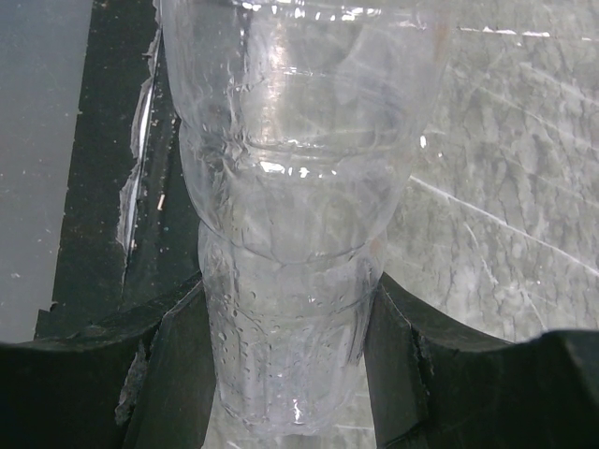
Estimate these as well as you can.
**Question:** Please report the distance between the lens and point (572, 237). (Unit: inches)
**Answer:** 9.8 in

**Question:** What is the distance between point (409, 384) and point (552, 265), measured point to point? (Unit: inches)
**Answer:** 9.0 in

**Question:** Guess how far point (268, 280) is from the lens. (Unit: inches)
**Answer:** 4.2 in

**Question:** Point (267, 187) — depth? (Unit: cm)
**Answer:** 9.7 cm

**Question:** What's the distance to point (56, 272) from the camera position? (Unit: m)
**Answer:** 0.265 m

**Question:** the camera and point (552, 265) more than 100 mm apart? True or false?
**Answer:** true

